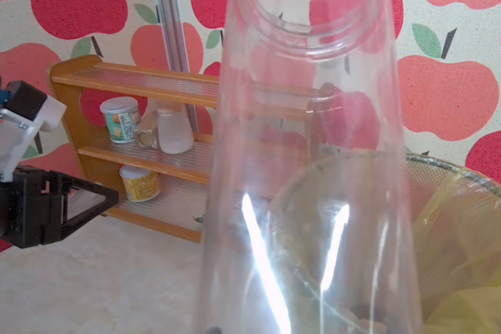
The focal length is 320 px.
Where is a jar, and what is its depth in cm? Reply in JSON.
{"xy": [142, 180], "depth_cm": 71.3}
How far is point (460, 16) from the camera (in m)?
0.511
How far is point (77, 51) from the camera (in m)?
0.702
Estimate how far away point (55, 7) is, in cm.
64.8
